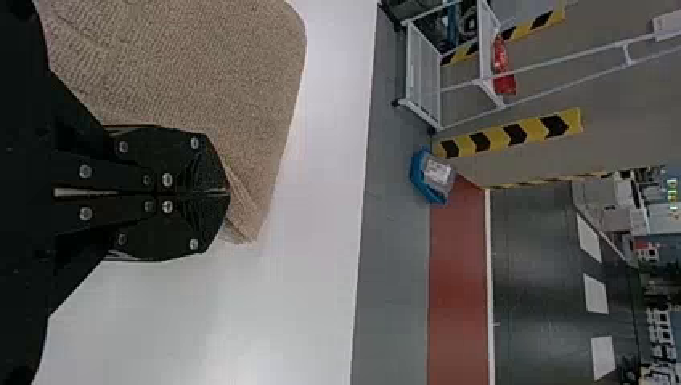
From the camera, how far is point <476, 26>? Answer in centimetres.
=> About 229.2 cm.
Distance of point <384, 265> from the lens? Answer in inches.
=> Looks like 68.3 in.
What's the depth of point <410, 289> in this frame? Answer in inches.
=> It's roughly 73.8 in from the lens.
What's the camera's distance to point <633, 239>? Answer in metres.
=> Approximately 10.035 m.
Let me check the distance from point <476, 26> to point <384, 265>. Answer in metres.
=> ~1.701 m
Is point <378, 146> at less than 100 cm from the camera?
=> no
